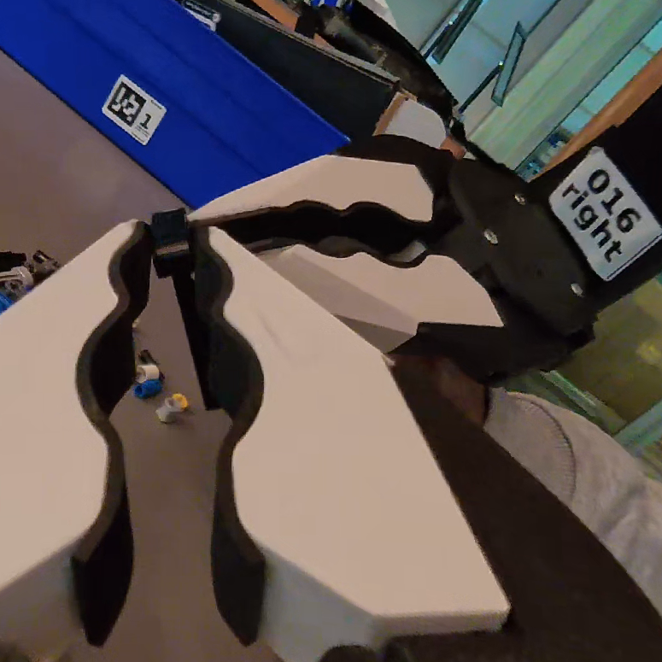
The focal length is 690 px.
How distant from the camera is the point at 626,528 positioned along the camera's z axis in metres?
0.35

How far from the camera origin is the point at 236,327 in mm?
102

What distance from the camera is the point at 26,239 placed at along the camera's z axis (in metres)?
0.29

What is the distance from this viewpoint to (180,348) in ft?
1.05

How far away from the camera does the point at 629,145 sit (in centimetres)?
24.9

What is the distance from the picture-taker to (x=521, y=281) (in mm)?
243

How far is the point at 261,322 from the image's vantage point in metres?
0.10

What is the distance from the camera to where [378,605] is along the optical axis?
0.226 feet

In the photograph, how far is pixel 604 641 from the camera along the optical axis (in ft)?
0.23
